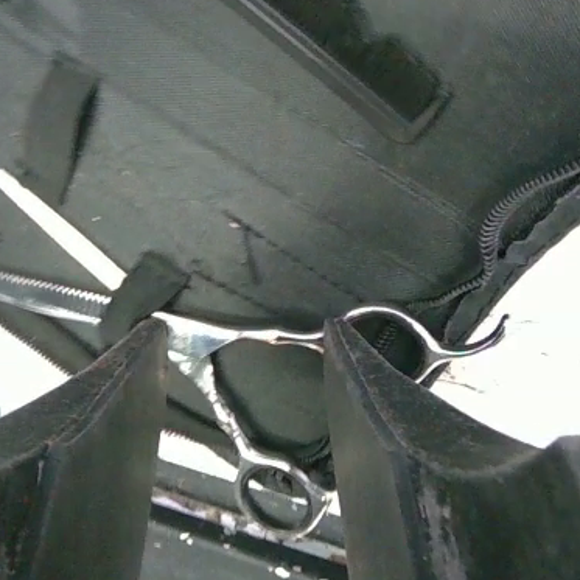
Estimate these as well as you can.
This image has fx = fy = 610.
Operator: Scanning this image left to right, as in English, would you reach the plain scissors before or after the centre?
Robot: before
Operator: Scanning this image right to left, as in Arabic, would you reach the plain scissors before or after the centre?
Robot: after
